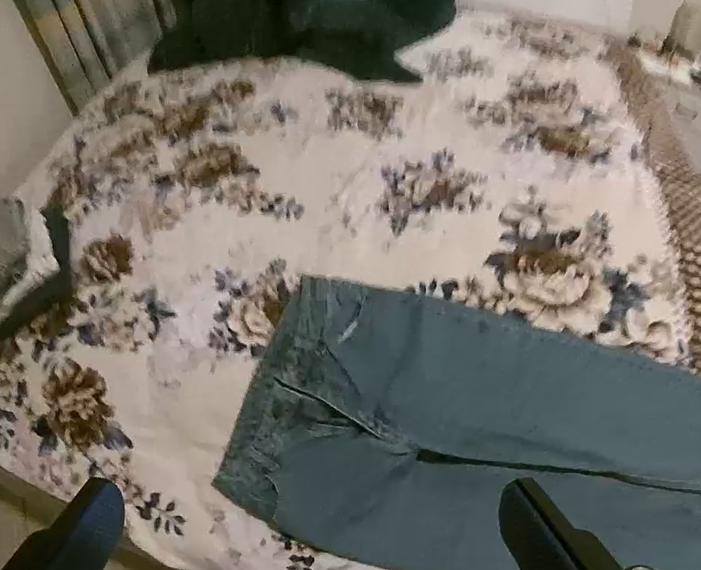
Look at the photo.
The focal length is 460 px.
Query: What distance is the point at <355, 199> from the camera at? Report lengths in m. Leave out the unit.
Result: 0.966
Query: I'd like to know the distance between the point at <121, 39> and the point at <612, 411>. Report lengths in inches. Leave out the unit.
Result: 88.1
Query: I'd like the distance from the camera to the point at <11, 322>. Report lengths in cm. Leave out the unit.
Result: 79.5
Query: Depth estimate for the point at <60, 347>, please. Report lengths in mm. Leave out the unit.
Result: 789
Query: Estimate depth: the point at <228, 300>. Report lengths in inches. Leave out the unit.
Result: 32.9
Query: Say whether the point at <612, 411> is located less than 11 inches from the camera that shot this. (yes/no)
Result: No
